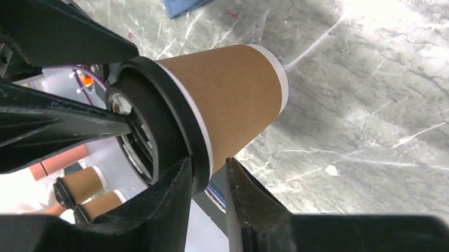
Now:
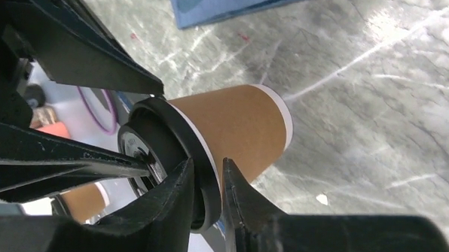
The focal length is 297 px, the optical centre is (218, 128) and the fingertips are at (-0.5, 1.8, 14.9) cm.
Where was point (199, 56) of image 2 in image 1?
[193, 42]
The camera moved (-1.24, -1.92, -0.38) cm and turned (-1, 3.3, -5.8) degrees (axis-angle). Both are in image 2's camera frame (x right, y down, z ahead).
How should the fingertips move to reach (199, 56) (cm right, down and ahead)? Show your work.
Same point in image 1: (193, 42)
Lens distortion: small
Corrected for the turn = (193, 42) rotated by (1, -3.3, 5.8) degrees = (185, 33)
Disparity in y = 33 - 56 = -23 px
Pixels from centre = 33 - 128 = -95 px
Depth = (focal length * move down - pixels from centre * move ahead) / disparity = (297 * (-1.92) - (-95) * (-0.38)) / (-23) = (-570.24 - 36.1) / (-23) = -606.34 / (-23) = 26.4 cm
Right of the camera = (x - centre x) * depth / focal length = (199 - 218) * 26.4 / 297 = -1.7 cm
Down from the camera = (y - centre y) * depth / focal length = (56 - 128) * 26.4 / 297 = -6.4 cm
Offset = (right, down, depth) - fingertips = (-1.7, -6.4, 26.4) - (-0.5, 1.8, 14.9) = (-1.2, -8.2, 11.5) cm
Would closing now pinch that exact spot? no
